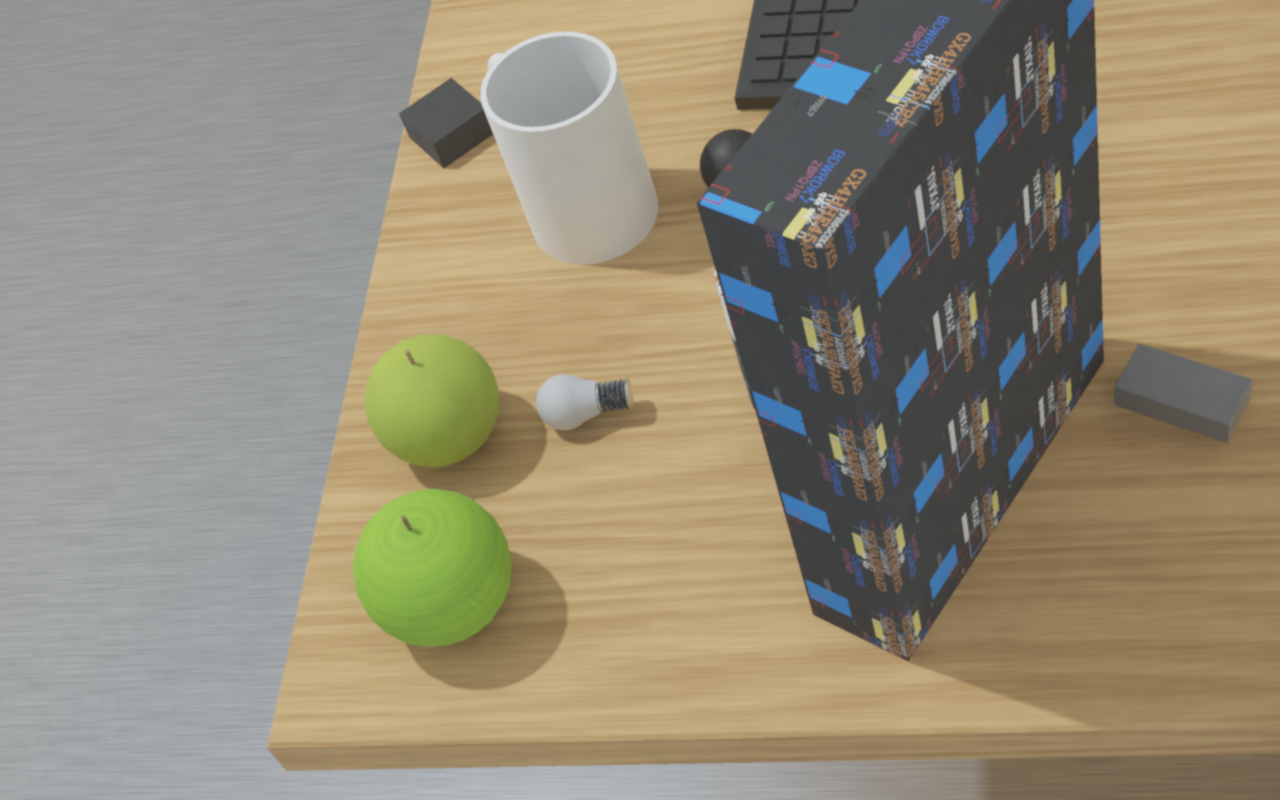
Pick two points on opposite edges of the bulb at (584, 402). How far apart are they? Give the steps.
Real span ~ 5.0 cm
Edges: (536, 402), (633, 402)
Apparent span = 633 - 536 = 97 px
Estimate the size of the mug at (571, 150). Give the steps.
Real span ~ 12.8 cm
Edges: (534, 38), (607, 259)
Apparent span = sqrt((607 - 534)**2 + (259 - 38)**2) = 233 px
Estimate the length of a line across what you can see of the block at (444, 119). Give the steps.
Real span ~ 4.5 cm
Edges: (427, 94), (467, 151)
Apparent span = sqrt((467 - 427)**2 + (151 - 94)**2) = 70 px
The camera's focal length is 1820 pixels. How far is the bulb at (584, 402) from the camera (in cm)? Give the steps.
Depth = focal length * real span / apparent span = 1820 * 5.0 / 97 = 93.8 cm
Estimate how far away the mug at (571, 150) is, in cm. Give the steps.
Depth = focal length * real span / apparent span = 1820 * 12.8 / 233 = 100.0 cm
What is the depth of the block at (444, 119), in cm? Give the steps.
Depth = focal length * real span / apparent span = 1820 * 4.5 / 70 = 117.0 cm
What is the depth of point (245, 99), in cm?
237.1
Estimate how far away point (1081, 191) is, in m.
0.798
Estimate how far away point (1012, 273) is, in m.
0.766
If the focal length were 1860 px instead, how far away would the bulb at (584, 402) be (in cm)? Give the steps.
Depth = focal length * real span / apparent span = 1860 * 5.0 / 97 = 95.9 cm
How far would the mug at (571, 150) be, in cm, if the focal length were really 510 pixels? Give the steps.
Depth = focal length * real span / apparent span = 510 * 12.8 / 233 = 28.0 cm
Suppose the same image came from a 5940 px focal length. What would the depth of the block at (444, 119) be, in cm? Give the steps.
Depth = focal length * real span / apparent span = 5940 * 4.5 / 70 = 381.9 cm
